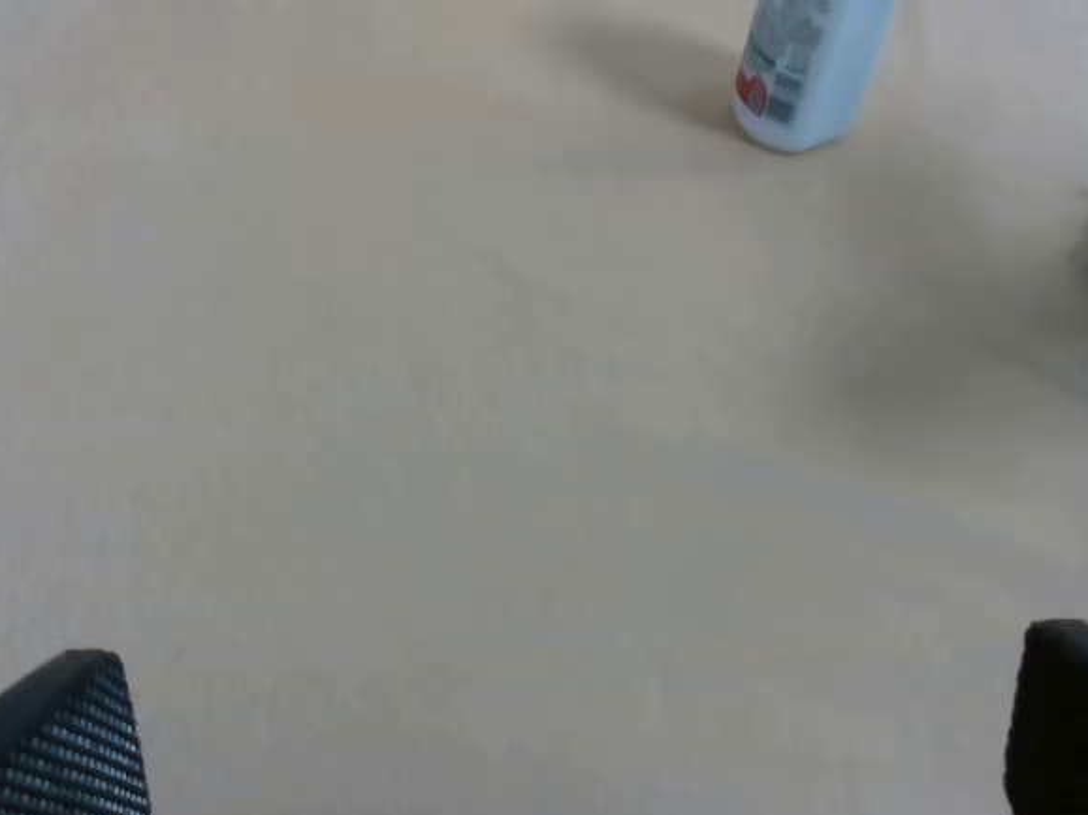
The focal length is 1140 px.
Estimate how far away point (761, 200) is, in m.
0.511
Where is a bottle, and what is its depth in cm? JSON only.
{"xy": [810, 55], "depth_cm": 49.0}
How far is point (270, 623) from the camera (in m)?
0.386
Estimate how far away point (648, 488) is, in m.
0.426
